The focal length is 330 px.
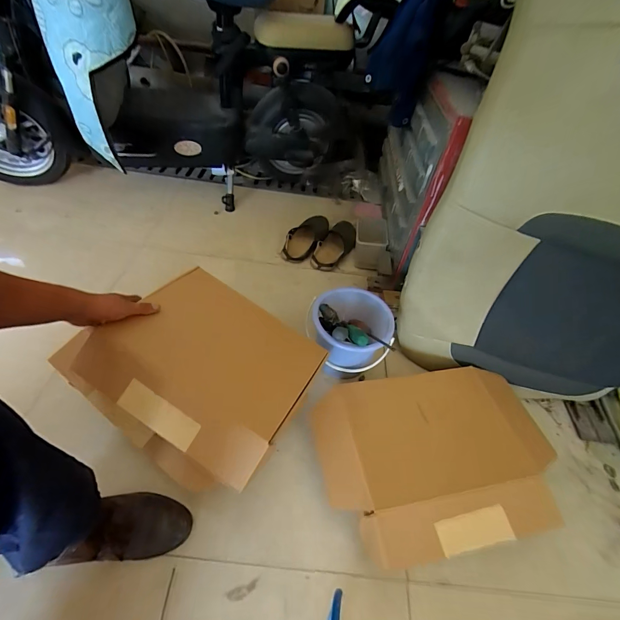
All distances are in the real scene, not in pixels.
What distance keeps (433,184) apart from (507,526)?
29.08 inches

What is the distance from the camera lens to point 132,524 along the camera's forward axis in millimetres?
565

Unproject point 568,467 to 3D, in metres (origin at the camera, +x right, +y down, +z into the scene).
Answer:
(0.595, 0.363, 0.769)

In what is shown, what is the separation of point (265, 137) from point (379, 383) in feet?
3.329

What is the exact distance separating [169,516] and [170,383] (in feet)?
0.757

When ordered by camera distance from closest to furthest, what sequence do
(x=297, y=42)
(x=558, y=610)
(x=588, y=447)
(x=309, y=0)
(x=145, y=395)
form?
(x=145, y=395) < (x=558, y=610) < (x=588, y=447) < (x=297, y=42) < (x=309, y=0)

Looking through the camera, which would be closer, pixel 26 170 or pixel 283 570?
pixel 283 570

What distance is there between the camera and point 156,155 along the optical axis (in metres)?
1.178

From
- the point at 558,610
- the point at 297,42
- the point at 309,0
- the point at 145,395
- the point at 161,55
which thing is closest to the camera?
the point at 145,395

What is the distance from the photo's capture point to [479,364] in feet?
2.751

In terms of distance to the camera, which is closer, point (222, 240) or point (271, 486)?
point (271, 486)

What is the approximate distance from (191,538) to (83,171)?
150.8 cm

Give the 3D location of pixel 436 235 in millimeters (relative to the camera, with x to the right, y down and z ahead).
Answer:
(270, -160, 715)

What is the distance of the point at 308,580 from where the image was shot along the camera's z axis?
584mm

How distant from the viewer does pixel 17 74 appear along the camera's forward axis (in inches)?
40.75

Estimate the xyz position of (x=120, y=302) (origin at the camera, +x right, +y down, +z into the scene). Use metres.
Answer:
(-0.326, -0.013, 0.576)

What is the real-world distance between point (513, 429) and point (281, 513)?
51.0cm

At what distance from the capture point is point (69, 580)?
1.771 feet

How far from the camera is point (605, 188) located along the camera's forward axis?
53.9cm

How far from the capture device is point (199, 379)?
638 mm

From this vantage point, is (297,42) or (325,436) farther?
(297,42)

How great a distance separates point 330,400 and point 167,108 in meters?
1.133

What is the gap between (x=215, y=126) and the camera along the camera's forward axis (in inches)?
46.86
